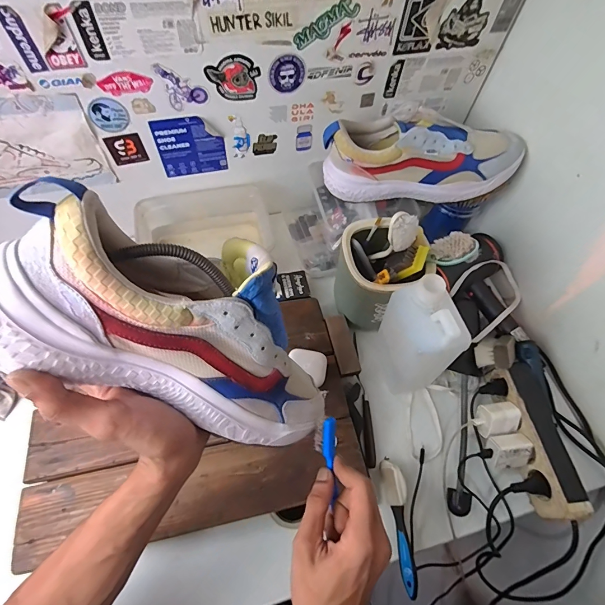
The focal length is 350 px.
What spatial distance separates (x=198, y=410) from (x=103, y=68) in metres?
0.43

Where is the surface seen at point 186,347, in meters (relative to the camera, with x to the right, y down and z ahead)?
(-0.082, 0.032, 0.252)

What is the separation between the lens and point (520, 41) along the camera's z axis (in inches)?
20.24

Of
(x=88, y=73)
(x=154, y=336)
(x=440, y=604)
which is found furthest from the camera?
(x=440, y=604)

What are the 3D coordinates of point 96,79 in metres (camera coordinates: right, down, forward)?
(-0.252, -0.273, 0.434)

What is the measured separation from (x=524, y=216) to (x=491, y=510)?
446mm

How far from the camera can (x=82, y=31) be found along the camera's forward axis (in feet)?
1.29

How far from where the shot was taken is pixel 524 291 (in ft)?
1.98

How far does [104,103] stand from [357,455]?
56.7 cm

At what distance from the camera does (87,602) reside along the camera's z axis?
0.29 m

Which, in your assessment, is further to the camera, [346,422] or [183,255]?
[346,422]

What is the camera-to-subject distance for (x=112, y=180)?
56.0 cm

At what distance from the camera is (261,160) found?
60.2 cm

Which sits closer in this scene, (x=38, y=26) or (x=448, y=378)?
(x=38, y=26)

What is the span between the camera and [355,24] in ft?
1.51

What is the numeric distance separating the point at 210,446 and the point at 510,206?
1.985ft

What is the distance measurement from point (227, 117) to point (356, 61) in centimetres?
20.0

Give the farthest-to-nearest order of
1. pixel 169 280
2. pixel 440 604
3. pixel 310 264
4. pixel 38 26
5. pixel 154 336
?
pixel 440 604 > pixel 310 264 > pixel 38 26 > pixel 169 280 > pixel 154 336

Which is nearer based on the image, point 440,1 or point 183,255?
point 183,255

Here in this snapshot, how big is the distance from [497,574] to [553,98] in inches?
33.24

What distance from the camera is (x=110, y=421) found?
0.23 m

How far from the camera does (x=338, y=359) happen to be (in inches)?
20.71

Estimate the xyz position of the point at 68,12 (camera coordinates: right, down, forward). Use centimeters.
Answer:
(-24.9, -30.8, 37.6)
